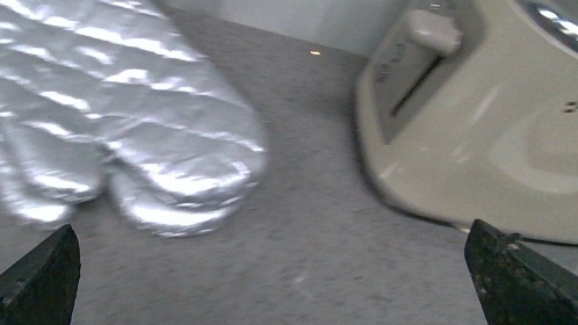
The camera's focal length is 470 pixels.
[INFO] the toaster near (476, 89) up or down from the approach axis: down
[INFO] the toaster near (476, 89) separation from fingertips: 20.9 cm
